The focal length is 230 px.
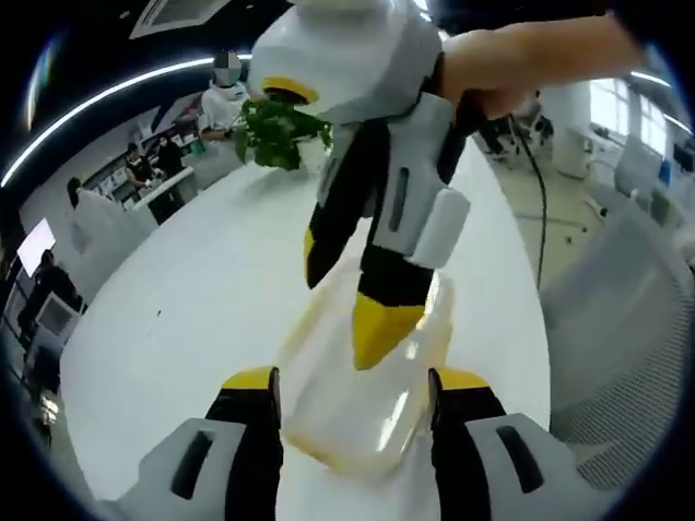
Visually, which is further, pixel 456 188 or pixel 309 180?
pixel 309 180

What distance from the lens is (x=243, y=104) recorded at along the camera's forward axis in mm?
554

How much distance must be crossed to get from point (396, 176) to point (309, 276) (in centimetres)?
10.7

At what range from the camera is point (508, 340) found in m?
0.191

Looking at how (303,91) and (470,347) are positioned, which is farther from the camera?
(470,347)

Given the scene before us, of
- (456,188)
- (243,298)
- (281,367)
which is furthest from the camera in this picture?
(456,188)

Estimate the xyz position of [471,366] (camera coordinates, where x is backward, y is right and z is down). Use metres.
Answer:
(-0.184, 0.120, 0.103)

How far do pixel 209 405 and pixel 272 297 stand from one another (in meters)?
0.173

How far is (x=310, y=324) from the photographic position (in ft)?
0.857

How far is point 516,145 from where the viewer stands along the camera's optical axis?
6.857 feet

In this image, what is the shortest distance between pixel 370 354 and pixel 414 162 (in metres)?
0.089

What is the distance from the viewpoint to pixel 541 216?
4.808ft

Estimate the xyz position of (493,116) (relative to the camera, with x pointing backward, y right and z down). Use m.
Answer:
(-0.097, 0.086, -0.086)

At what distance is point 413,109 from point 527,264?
30.1 cm

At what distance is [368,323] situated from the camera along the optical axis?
10.1 cm

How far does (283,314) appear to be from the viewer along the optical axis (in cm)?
28.2

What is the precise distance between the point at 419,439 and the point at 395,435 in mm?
21

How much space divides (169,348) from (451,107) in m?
0.417

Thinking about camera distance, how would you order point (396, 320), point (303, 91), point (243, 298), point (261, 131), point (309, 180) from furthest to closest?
point (309, 180) → point (261, 131) → point (243, 298) → point (396, 320) → point (303, 91)

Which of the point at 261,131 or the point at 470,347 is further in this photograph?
the point at 261,131

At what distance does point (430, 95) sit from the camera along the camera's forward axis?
6.8cm

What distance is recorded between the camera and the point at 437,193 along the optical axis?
0.253 feet

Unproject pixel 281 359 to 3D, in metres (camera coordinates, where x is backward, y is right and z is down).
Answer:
(-0.232, -0.073, 0.109)
